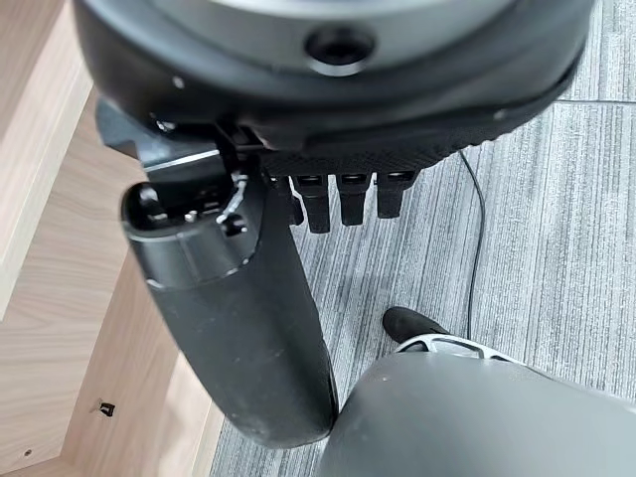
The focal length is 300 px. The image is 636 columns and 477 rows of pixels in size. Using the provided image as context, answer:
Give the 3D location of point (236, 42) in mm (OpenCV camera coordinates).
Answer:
(-12, -29, 43)

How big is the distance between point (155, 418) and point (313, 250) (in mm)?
346

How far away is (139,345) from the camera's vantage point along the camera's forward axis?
458 mm

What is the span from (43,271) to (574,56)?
1.829 feet

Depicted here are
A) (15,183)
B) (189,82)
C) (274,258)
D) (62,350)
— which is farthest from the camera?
(62,350)

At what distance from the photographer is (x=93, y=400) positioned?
462mm

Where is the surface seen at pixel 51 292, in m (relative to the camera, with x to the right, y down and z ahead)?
(-0.375, 0.062, 0.423)

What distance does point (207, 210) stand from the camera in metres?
0.061

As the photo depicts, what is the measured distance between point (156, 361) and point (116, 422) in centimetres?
10.6

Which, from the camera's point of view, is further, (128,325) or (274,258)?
(128,325)

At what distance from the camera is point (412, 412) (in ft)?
0.260

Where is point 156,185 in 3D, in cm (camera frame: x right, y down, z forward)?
(-3.1, -1.2, 5.8)

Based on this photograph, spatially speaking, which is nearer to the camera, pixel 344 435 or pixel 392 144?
pixel 392 144

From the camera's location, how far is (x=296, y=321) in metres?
0.077

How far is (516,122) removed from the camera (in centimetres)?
6.0

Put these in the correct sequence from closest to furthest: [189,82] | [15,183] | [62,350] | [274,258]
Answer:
[189,82] < [274,258] < [15,183] < [62,350]

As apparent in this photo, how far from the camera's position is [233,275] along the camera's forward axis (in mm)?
61

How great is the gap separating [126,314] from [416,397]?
1.708ft

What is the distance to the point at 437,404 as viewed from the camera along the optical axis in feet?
0.264

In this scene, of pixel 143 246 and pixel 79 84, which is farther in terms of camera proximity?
pixel 79 84

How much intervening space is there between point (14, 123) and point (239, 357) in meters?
0.304

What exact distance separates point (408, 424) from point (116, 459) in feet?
1.740

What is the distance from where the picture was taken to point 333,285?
53.1 cm
